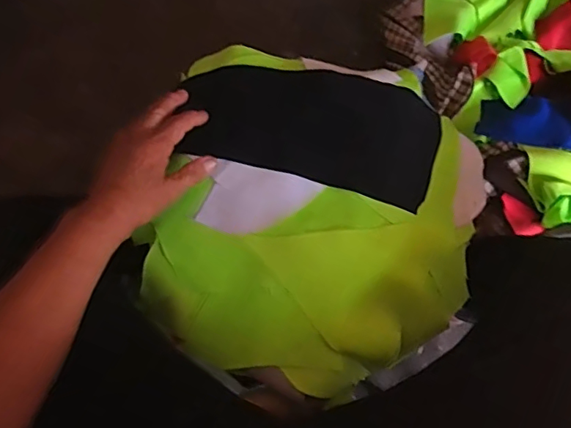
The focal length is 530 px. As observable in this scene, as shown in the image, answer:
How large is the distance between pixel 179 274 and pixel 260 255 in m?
0.09

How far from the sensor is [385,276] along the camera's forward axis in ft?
1.70

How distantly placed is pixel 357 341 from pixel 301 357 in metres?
0.06

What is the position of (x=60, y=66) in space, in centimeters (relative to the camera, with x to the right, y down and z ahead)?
(-39.7, -26.1, 94.6)

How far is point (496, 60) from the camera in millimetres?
876

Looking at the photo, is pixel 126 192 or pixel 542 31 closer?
pixel 126 192

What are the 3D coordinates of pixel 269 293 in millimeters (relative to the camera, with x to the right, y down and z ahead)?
(-16, 79, 529)

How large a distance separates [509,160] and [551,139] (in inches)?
3.33

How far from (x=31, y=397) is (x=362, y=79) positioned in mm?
436

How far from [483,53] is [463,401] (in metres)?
0.59

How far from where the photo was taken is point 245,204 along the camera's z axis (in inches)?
21.28

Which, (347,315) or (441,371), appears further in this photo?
(347,315)

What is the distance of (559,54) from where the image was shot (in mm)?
873

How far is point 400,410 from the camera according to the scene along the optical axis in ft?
1.51

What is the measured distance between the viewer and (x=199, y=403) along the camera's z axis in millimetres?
644

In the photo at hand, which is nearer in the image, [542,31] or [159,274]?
[159,274]

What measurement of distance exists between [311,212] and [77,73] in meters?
0.63

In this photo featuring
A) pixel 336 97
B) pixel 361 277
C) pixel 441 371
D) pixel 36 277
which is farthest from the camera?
pixel 336 97

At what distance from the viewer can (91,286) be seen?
44.4 cm

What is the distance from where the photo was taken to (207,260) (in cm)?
53.5

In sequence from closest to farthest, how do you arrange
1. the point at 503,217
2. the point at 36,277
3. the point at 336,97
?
the point at 36,277, the point at 336,97, the point at 503,217

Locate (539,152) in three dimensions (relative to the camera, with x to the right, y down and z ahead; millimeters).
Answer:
(395, -96, 813)

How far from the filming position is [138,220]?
0.47 meters
